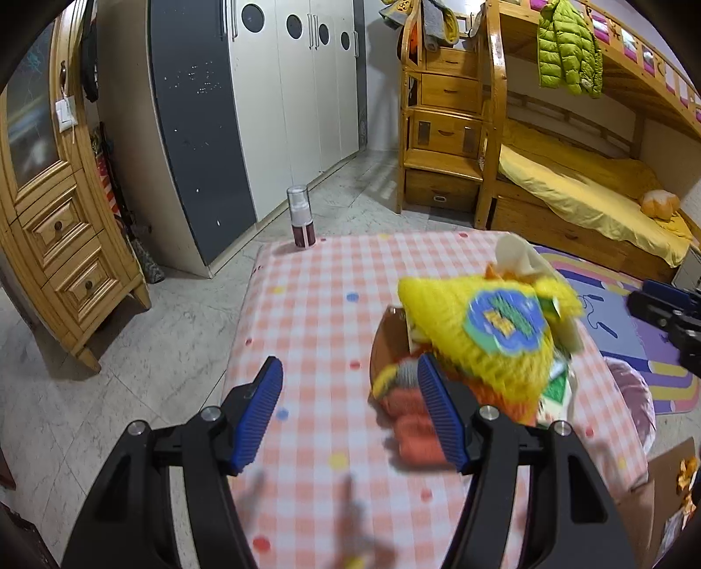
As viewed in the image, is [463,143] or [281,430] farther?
[463,143]

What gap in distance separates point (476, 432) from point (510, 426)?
11 mm

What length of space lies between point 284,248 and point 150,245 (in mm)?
1046

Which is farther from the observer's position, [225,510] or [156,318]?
[156,318]

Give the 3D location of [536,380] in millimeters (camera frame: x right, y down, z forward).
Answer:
(122, 56, 140)

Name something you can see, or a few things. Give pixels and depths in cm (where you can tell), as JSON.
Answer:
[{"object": "yellow net bag", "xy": [490, 332]}, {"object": "small spray bottle", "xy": [300, 216], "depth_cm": 37.5}, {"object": "pink checked table", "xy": [316, 315], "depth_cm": 30.7}, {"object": "pink liner", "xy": [631, 402]}, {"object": "orange net bag", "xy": [412, 429]}]

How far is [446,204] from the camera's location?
54.18 inches

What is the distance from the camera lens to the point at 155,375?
0.705 meters

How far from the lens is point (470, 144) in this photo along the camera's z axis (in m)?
1.268

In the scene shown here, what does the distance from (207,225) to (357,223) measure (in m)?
0.723

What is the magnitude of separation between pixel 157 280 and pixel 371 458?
1275mm

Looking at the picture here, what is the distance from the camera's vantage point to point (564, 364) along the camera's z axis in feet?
0.609

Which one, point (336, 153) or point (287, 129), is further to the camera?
point (336, 153)

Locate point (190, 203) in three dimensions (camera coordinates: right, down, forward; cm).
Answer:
(-58.4, -34.0, 82.6)

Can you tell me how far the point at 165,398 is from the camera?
2.128 feet

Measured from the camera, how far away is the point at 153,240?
0.985m

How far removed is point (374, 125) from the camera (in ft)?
7.574

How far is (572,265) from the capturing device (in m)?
1.035
